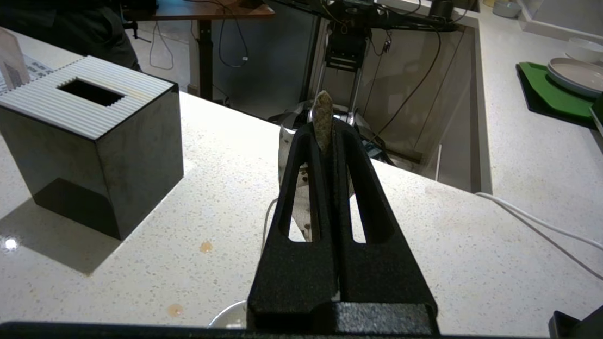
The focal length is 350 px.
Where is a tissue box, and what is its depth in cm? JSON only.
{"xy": [88, 120], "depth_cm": 34.9}
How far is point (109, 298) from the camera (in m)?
0.364
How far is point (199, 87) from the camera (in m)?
1.624
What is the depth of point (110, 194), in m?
0.371
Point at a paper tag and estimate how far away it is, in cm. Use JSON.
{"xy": [1, 39], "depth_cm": 48.1}
